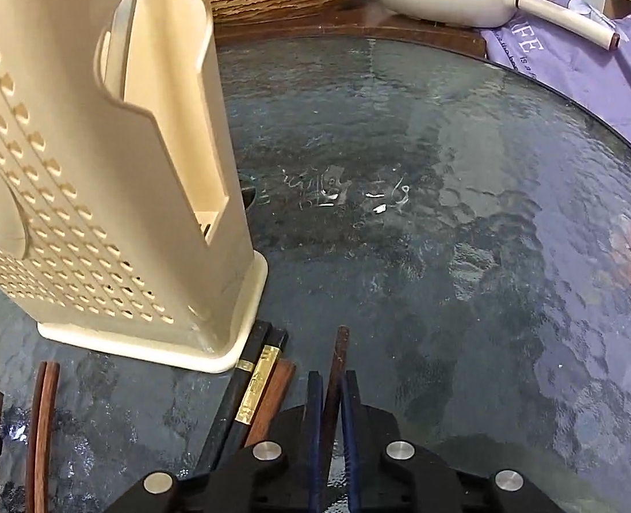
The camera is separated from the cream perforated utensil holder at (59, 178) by six centimetres.
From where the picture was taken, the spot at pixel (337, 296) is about sixteen centimetres away.
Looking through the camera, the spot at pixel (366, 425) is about eight centimetres away.
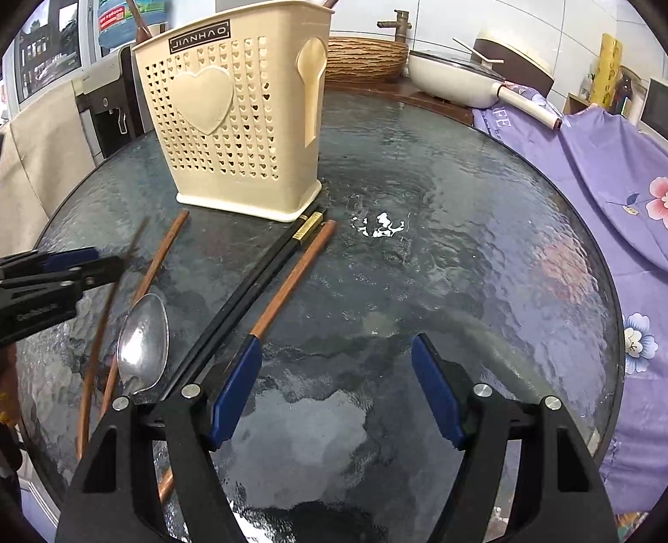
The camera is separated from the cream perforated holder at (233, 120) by fourteen centimetres.
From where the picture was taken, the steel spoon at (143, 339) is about eleven centimetres away.
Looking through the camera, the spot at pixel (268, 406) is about twelve centimetres away.
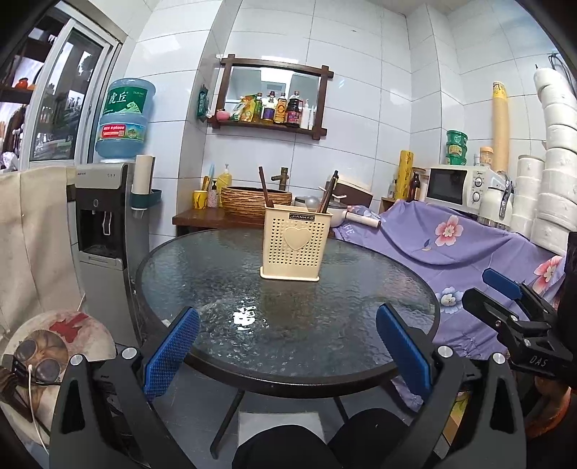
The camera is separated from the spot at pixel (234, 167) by one hundred thirty-seven centimetres.
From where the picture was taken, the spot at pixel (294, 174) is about one hundred forty-three centimetres away.
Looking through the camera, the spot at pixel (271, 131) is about one hundred thirty-three centimetres away.
